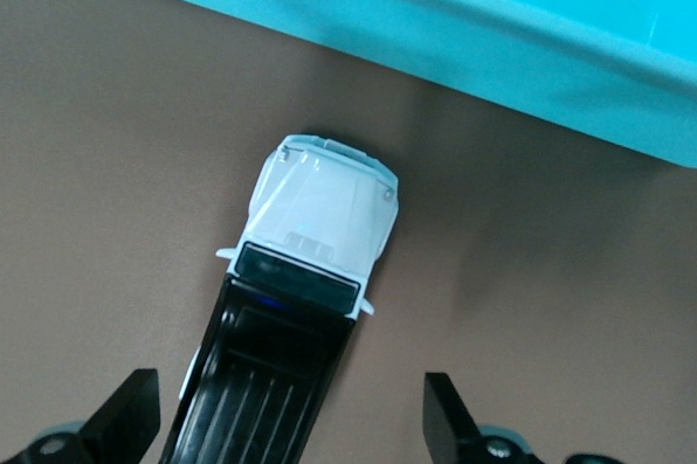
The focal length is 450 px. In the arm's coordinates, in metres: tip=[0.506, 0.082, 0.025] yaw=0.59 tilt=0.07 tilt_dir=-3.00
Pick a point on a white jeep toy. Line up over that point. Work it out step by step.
White jeep toy: pixel (288, 344)
Going straight down, the gripper lands at: (295, 381)
Offset right in the picture ≈ -0.001 m
Offset up in the picture ≈ 0.018 m
Picture right, in the arm's axes = (cos(yaw), sin(yaw)) = (cos(0.59), sin(0.59)) = (0.831, 0.556)
Picture up, in the arm's axes = (-sin(yaw), cos(yaw)) = (-0.556, 0.831)
Move = offset right × picture right + offset up × picture up = -0.001 × (0.831, 0.556) + 0.018 × (-0.556, 0.831) = (-0.011, 0.014) m
New position = tip + move = (0.506, 0.082) + (-0.011, 0.014) = (0.495, 0.096) m
Distance to move = √((-0.011)² + 0.014²) = 0.018 m
Lined up before moving (within 0.02 m)? 0.018 < 0.02, so yes
